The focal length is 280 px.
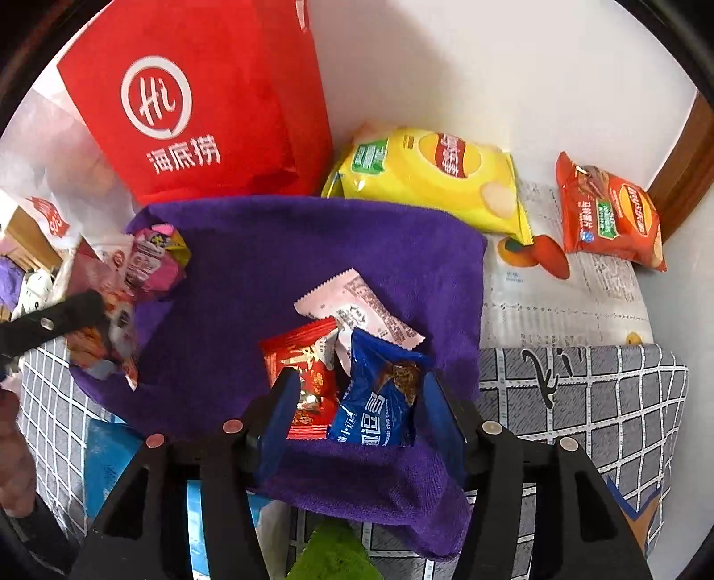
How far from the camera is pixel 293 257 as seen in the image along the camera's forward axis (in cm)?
21.5

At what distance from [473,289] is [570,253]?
0.15 metres

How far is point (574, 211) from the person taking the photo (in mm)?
209

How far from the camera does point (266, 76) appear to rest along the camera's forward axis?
11.9 cm

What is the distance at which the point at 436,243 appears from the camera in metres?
0.19

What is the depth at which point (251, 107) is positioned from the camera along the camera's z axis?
14.1 cm

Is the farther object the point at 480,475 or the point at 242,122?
the point at 242,122

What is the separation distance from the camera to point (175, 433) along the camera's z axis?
0.15m

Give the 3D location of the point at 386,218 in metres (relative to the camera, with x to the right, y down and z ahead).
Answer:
(0.018, -0.064, 0.202)

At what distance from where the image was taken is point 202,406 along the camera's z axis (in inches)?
6.49

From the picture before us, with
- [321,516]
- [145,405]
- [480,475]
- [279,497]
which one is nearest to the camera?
[480,475]

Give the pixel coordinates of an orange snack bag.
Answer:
(612, 214)

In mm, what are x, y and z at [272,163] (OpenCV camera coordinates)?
(-70, -109, 186)

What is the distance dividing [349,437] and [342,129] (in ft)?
0.95

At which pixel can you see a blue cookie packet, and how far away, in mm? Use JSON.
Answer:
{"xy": [379, 402], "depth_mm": 135}

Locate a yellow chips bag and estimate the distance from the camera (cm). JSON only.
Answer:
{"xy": [437, 179], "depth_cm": 20.8}

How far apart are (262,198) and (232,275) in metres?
0.07

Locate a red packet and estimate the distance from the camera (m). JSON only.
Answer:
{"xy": [308, 370], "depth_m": 0.149}

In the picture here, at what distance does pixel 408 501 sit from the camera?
11.0 cm

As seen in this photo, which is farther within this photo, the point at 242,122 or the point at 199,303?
the point at 199,303

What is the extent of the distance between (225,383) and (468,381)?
15.9 centimetres
